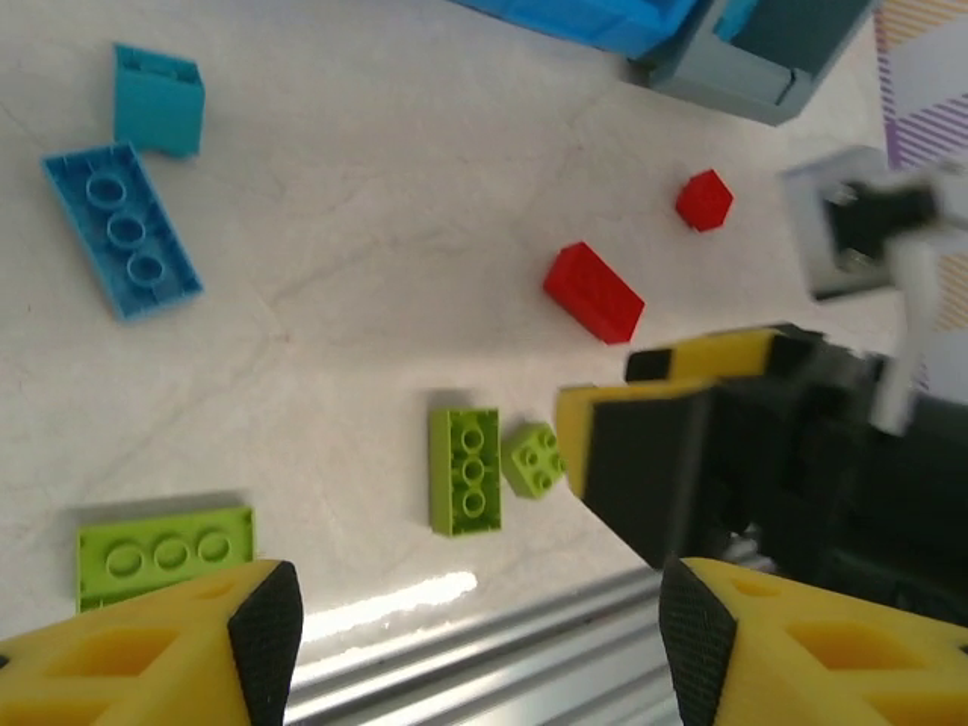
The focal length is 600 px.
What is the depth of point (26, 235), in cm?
22.6
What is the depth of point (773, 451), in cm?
15.9
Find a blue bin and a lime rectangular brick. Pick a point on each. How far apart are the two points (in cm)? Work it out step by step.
Blue bin: pixel (629, 29), depth ~ 35.7 cm
Lime rectangular brick: pixel (465, 434), depth ~ 31.0 cm
Difference across the image ~ 25.9 cm
Depth difference = 35.7 - 31.0 = 4.7 cm
Distance = sqrt(difference across the image**2 + depth difference**2) = sqrt(25.9**2 + 4.7**2) = 26.3 cm
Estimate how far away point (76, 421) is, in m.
0.23
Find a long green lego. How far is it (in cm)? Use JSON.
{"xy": [126, 558], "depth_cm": 22.7}
